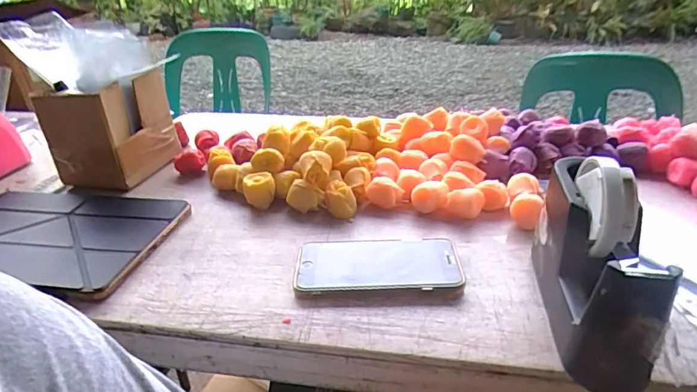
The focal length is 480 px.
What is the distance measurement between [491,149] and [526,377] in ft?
1.164

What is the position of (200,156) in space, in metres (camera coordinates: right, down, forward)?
(-0.214, -0.058, 0.690)

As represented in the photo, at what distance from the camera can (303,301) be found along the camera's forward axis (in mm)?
428

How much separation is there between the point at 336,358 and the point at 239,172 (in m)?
0.296

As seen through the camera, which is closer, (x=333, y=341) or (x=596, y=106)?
(x=333, y=341)

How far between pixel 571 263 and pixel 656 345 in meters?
0.082

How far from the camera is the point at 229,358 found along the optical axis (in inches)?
15.97

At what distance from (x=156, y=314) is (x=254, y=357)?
100mm

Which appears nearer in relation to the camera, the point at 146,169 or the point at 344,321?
the point at 344,321

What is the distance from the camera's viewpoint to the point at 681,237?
0.497 meters

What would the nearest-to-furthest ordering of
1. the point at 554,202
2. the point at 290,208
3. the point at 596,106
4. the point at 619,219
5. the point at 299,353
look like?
the point at 619,219, the point at 299,353, the point at 554,202, the point at 290,208, the point at 596,106

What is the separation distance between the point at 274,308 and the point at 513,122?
51.8 centimetres

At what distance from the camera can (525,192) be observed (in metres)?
0.550

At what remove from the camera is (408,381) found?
0.384 m

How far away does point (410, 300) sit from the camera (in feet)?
1.393

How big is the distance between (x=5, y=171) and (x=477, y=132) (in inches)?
26.69

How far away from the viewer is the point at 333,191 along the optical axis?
1.792 feet

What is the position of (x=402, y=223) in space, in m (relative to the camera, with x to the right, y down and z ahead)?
(0.062, 0.031, 0.544)

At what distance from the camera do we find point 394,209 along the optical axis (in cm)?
56.8

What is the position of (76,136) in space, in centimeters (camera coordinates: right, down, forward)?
(-34.9, -7.6, 60.9)

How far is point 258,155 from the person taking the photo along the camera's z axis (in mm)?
603

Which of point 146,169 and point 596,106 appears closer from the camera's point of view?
point 146,169

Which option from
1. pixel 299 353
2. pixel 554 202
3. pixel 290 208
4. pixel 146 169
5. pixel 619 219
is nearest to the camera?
pixel 619 219
